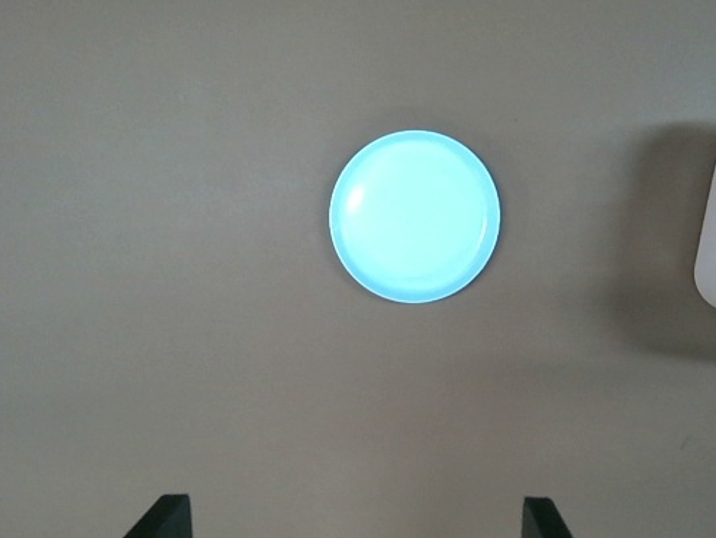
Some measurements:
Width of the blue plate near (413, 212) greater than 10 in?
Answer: no
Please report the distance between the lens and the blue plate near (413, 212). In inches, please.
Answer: Along the camera's viewing axis, the blue plate near (413, 212) is 24.5 in out.
